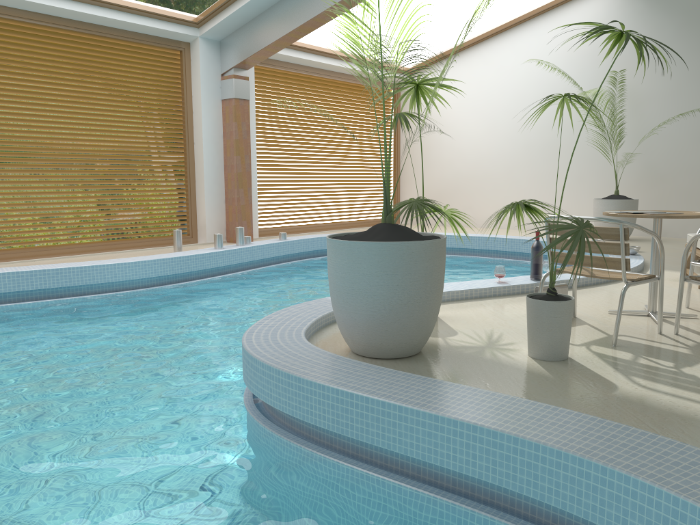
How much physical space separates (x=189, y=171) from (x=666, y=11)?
794 cm

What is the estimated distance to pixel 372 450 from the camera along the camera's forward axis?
2617 millimetres

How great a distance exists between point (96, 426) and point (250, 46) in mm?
6951

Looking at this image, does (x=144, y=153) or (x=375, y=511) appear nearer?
(x=375, y=511)

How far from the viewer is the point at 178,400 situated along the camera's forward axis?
3.38 meters

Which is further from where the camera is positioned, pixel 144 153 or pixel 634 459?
pixel 144 153

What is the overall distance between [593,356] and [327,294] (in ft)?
11.7

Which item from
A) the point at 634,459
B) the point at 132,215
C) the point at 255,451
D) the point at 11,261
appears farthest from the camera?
the point at 132,215

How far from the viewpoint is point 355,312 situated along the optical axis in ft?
10.3

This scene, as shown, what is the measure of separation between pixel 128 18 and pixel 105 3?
390 millimetres

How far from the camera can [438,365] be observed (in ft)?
10.3

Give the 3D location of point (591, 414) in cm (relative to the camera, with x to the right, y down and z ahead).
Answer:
(98, 62, 246)

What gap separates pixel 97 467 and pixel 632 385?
2.42 metres

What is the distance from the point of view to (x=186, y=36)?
28.9 ft

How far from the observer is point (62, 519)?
7.16 ft

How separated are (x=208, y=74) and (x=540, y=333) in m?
7.38

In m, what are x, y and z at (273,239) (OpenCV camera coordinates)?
(-1.15, -0.35, 9.16)

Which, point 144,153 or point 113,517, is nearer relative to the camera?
point 113,517

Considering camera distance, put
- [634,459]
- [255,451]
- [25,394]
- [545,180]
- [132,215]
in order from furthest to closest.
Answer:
[545,180]
[132,215]
[25,394]
[255,451]
[634,459]

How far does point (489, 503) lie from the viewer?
2.28 metres

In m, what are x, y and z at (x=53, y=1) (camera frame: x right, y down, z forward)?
(-3.57, -3.14, 7.31)

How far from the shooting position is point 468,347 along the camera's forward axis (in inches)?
136

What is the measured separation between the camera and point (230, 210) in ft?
31.0
